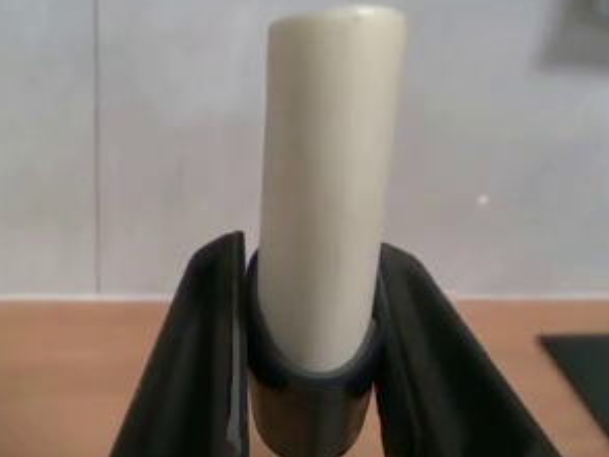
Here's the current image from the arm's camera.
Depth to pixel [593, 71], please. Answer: 73.9 centimeters.
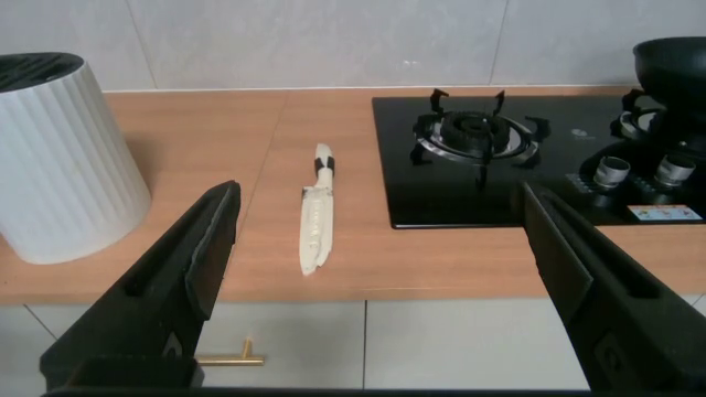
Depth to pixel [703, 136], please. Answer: 53.2 centimeters.
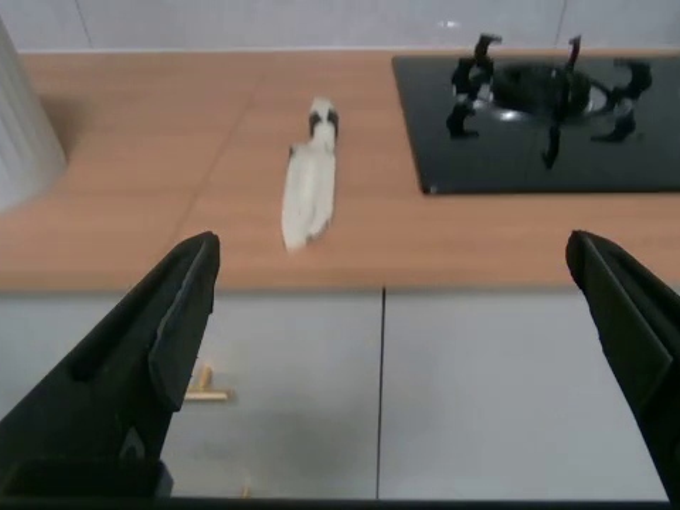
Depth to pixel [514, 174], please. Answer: 38.8 centimeters.
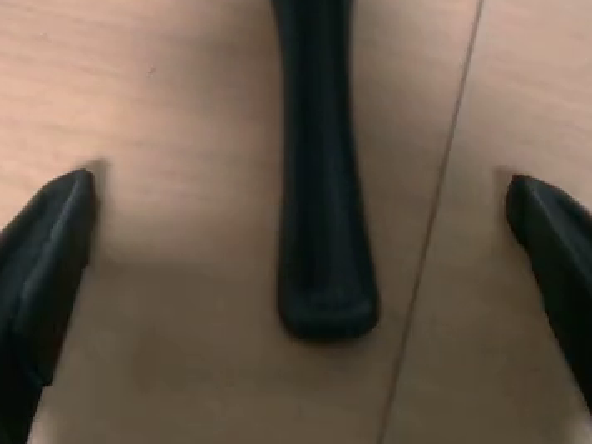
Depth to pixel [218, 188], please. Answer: 15.3 centimeters.
